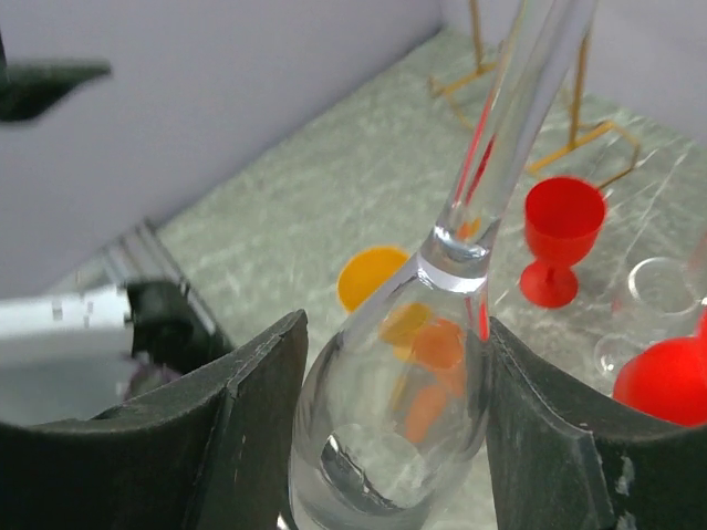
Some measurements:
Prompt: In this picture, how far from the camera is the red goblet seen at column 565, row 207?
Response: The depth is 53.7 cm.

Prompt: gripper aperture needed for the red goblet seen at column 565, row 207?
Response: Best guess: 6.9 cm.

